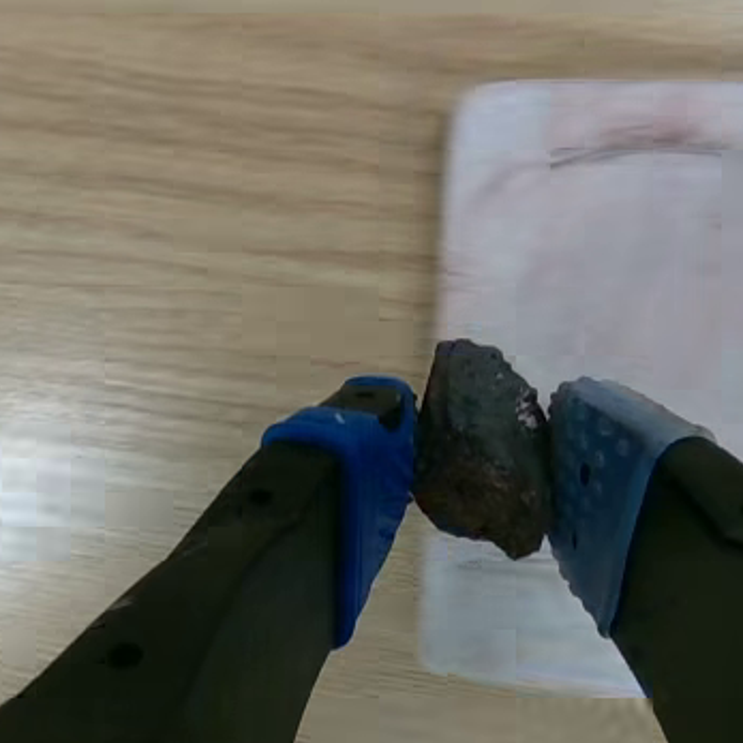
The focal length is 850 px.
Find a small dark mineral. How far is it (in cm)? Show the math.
Location: (480, 487)
Endpoints: (419, 444), (549, 453)
Span in pixels = √((549 - 419)² + (453 - 444)²) = 130 px
Actual span ≈ 2.1 cm
Depth = focal length · actual span / span in pixels = 850 · 2.1 / 130 = 13.7 cm
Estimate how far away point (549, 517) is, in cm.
13.8
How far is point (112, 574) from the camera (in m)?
0.164
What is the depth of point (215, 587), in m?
0.090
